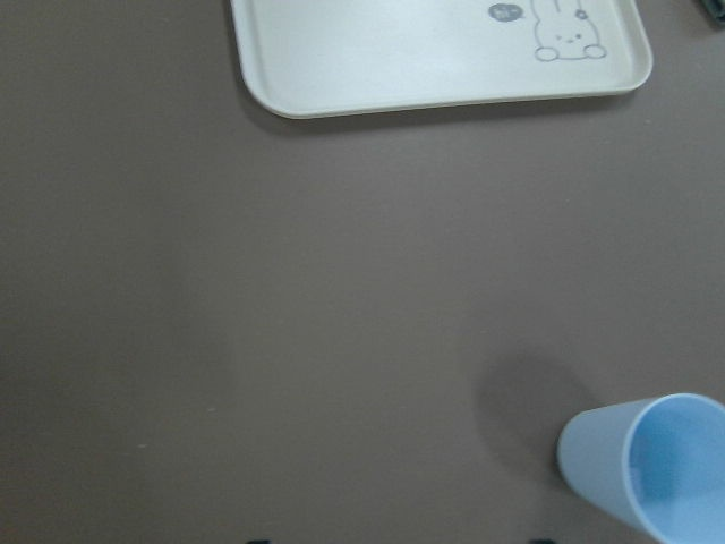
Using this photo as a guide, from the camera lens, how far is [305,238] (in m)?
0.337

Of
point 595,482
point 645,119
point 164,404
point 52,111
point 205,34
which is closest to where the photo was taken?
point 595,482

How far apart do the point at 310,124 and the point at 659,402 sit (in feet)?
0.878

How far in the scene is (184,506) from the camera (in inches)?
11.52

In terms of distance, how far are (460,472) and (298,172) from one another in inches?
8.43

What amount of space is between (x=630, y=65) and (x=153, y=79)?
0.350 meters

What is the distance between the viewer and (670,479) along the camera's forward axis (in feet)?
1.005

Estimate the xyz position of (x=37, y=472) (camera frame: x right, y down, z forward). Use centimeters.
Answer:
(-17.7, 10.7, 28.5)

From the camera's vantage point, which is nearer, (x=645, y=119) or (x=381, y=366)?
(x=381, y=366)

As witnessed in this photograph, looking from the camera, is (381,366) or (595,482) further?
(381,366)

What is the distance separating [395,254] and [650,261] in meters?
0.184

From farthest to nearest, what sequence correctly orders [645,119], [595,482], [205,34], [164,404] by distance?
[645,119], [205,34], [164,404], [595,482]

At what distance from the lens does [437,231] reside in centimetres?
35.2

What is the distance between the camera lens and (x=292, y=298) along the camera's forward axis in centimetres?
32.7

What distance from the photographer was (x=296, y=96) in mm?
355

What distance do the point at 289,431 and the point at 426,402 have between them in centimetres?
8.5

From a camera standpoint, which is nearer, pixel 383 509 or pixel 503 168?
pixel 383 509

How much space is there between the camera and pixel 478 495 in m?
0.318

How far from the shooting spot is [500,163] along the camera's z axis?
37.1 centimetres

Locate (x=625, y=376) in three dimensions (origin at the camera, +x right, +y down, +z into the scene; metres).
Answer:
(0.175, 0.068, 0.350)

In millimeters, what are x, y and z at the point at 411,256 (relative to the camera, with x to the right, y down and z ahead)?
(32, -12, 346)

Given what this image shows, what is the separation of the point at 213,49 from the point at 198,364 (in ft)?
0.690

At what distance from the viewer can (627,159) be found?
0.389 m
